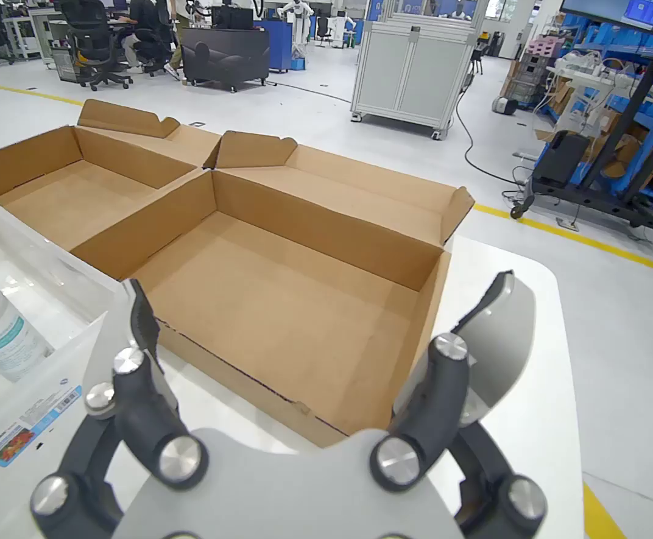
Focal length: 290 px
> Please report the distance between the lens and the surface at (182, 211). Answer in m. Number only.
0.37
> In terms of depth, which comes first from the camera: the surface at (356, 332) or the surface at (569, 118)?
surface at (356, 332)
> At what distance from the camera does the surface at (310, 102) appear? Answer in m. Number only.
3.44
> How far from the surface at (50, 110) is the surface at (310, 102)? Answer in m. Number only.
2.68
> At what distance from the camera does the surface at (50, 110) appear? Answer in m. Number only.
2.35
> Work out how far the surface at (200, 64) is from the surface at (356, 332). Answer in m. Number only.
4.20
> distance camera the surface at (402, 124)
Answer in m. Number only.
3.11
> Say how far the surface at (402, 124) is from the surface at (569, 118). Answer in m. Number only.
1.46
